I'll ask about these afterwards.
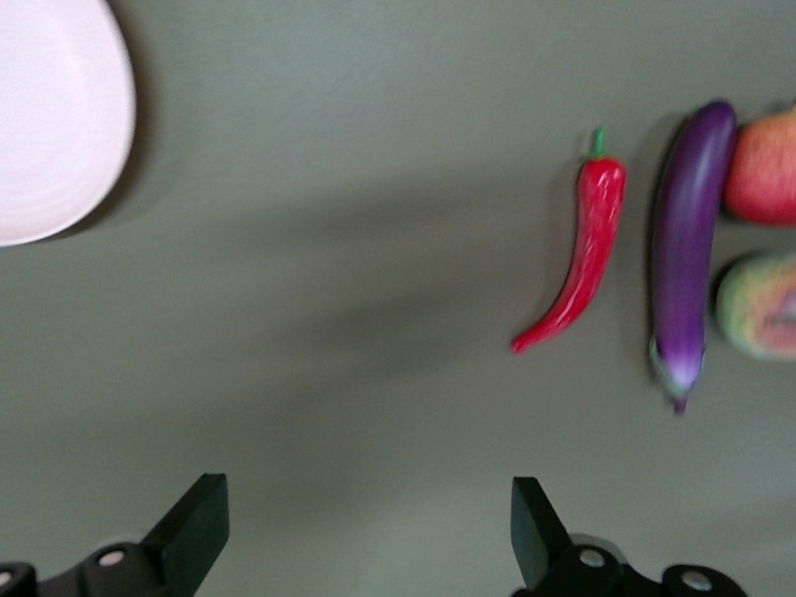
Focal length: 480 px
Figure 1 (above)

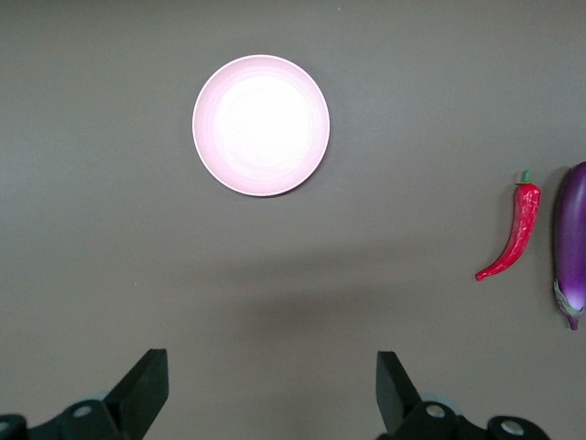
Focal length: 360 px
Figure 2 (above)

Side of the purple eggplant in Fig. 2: right.
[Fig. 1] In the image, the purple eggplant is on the right.
